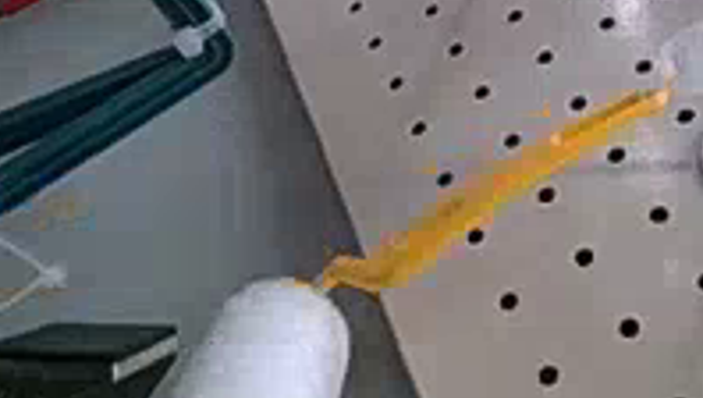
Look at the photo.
Prompt: Let me know the depth of the spot at pixel 193,382. No need to be exact.
Response: 8 inches

Prompt: What is the distance between the camera and the spot at pixel 5,72? No need to be exact.
Response: 20 inches

Prompt: Judging by depth only, is the spot at pixel 111,254 nearer to the viewer than the spot at pixel 530,94? Answer yes or no.
Response: no

Prompt: What depth does the camera see the spot at pixel 676,271 at? No need to be exact.
Response: 9 inches

